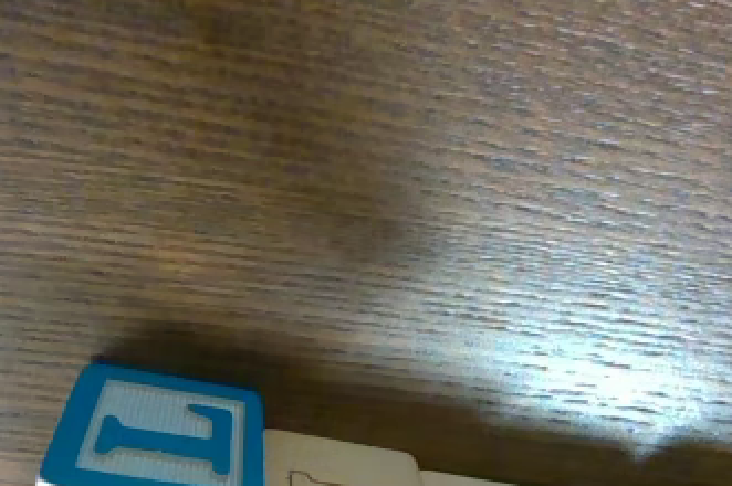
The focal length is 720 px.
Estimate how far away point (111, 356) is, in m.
0.118
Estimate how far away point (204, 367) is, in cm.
12.0
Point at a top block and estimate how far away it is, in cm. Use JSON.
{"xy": [155, 440], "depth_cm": 10.4}
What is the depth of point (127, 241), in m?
0.110
